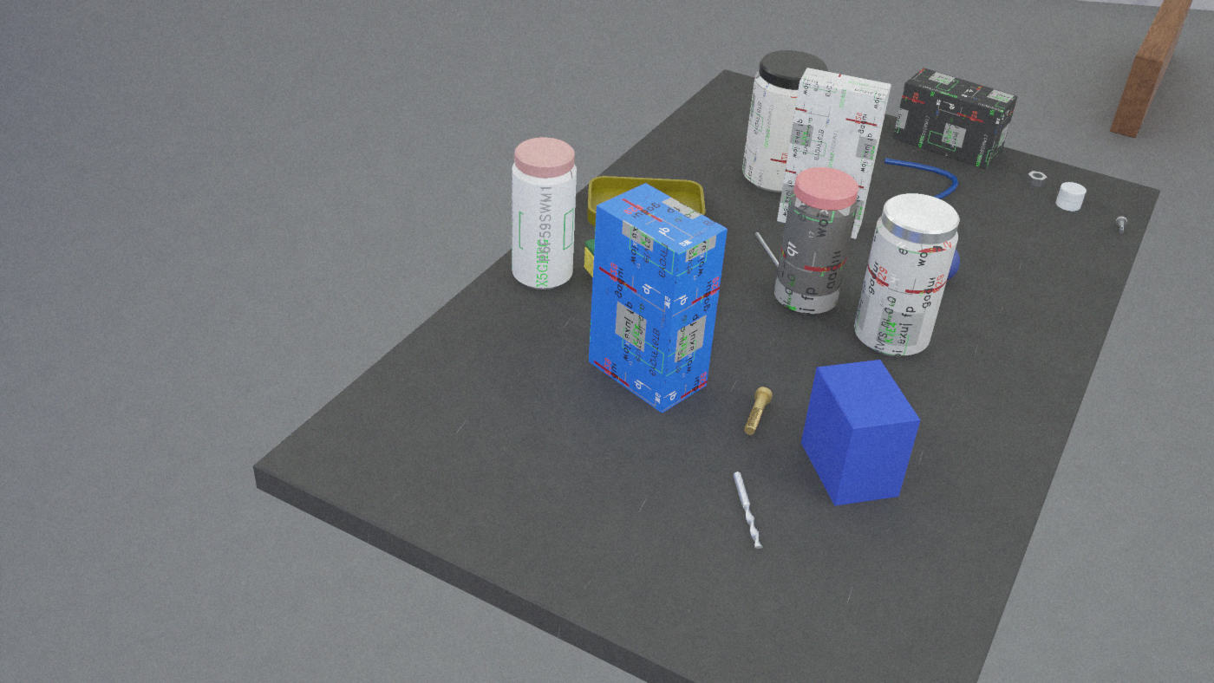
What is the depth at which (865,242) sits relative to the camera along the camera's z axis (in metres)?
1.300

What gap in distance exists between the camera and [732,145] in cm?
146.3

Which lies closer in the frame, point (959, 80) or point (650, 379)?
point (650, 379)

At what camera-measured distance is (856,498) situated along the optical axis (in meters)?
0.975

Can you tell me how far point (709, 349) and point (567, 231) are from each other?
20.3 cm

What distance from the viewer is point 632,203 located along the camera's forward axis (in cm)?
100.8

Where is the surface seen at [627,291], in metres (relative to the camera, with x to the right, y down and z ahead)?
(0.018, -0.043, 1.021)

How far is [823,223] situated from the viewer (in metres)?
1.114

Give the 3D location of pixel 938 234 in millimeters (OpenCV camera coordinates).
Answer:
(297, -96, 1052)

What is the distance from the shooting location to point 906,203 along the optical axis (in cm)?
108.7

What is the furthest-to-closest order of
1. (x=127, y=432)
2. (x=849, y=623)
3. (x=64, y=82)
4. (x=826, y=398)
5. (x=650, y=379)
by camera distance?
(x=64, y=82), (x=127, y=432), (x=650, y=379), (x=826, y=398), (x=849, y=623)

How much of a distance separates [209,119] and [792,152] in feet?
8.187

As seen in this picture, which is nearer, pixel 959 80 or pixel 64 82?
pixel 959 80

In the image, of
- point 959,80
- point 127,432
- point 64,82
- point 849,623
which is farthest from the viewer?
point 64,82

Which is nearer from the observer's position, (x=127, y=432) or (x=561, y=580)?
(x=561, y=580)

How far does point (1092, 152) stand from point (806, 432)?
2798 mm

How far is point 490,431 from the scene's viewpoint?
102.7 cm

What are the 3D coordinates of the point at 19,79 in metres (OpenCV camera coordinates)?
(-1.737, -0.775, 3.474)

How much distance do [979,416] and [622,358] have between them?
33.1 cm

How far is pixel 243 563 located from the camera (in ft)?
6.767

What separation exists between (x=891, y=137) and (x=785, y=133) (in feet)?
0.796

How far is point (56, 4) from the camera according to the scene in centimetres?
391.1

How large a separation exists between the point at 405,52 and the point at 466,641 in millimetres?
2329
